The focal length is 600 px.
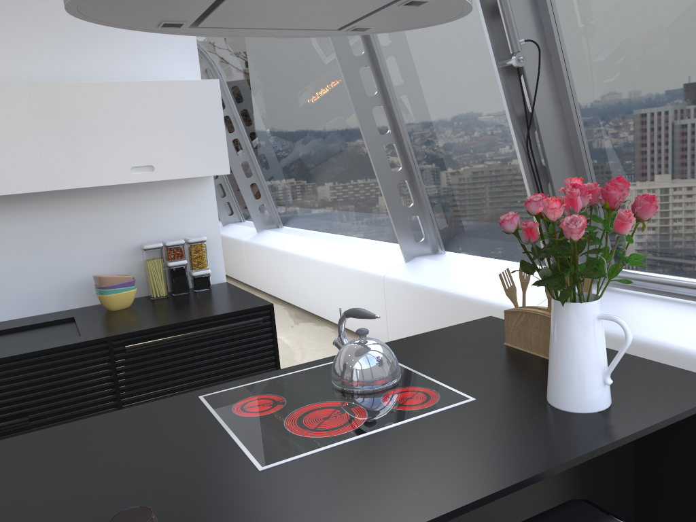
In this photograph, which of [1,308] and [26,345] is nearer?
[26,345]

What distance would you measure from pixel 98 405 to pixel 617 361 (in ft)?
7.27

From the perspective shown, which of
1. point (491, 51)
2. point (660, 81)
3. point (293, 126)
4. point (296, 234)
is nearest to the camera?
point (660, 81)

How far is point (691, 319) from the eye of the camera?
270cm

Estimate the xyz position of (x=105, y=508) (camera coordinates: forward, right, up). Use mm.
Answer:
(1296, -521, -531)

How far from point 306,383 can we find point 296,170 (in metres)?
4.92

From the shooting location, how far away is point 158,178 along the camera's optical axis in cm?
319

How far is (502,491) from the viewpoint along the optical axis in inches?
48.6

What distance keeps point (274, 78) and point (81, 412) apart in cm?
421

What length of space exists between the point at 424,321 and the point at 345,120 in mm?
1976

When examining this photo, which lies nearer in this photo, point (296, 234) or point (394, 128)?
point (394, 128)

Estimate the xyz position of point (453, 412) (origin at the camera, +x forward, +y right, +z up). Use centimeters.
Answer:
(161, 28, -41)

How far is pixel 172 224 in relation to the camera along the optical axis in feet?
11.8

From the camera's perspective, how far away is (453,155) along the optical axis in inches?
164

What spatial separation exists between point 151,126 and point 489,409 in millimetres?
2355

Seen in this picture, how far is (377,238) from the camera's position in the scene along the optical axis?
568 centimetres

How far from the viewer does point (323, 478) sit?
134 centimetres

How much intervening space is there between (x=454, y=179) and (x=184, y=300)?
2.06 m

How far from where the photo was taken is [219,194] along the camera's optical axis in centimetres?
915

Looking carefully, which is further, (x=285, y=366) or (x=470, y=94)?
(x=285, y=366)

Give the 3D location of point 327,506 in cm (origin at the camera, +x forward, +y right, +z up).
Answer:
(123, -4, -50)

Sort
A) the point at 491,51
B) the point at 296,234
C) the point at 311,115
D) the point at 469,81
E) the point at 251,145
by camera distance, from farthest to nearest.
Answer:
the point at 251,145, the point at 296,234, the point at 311,115, the point at 469,81, the point at 491,51

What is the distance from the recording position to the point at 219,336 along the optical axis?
2966 mm
